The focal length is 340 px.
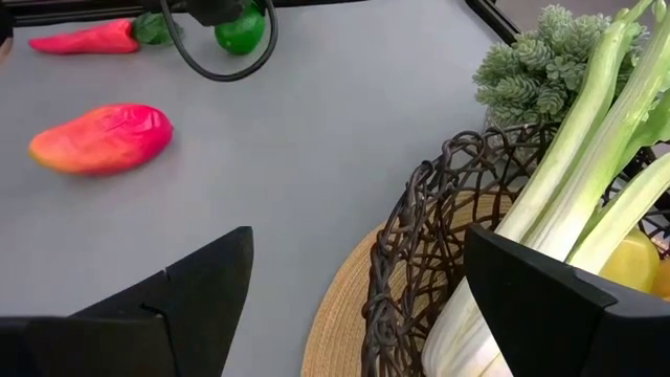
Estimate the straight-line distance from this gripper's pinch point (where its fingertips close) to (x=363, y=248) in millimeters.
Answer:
191

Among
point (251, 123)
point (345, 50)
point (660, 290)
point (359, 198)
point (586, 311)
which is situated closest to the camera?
point (586, 311)

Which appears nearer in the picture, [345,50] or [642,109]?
[642,109]

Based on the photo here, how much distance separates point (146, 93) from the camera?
16.48 inches

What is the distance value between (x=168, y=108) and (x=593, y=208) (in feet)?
1.366

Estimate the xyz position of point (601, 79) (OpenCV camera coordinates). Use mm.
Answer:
(176, -70, 221)

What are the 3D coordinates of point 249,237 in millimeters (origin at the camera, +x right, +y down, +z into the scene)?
(-25, 16, 104)

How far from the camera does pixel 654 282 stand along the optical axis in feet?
0.698

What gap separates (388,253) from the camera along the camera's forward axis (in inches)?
7.19

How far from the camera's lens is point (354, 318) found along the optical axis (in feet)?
0.847

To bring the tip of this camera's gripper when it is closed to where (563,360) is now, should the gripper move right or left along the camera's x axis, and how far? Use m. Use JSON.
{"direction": "right", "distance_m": 0.038}

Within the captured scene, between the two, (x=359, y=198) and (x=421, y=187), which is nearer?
(x=421, y=187)

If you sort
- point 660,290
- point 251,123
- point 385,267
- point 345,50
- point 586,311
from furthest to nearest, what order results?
point 345,50 → point 251,123 → point 660,290 → point 385,267 → point 586,311

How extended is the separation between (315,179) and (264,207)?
0.058 metres

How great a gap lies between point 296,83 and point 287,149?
112 millimetres

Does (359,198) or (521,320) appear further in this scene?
(359,198)

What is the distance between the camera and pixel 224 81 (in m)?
0.433

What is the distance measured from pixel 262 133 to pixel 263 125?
0.013 m

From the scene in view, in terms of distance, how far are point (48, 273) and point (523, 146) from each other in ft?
1.291

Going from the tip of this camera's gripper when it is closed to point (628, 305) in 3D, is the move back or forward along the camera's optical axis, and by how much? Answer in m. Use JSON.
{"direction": "back", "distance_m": 0.047}

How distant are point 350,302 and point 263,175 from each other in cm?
15.3

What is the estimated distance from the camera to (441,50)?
47.7 cm

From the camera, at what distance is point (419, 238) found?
0.797 ft

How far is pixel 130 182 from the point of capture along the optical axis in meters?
0.338

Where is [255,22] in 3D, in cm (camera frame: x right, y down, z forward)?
(-9.9, -20.9, 43.5)

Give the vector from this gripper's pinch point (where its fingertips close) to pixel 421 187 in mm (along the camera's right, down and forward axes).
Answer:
(44, -17, 101)

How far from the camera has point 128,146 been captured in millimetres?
321
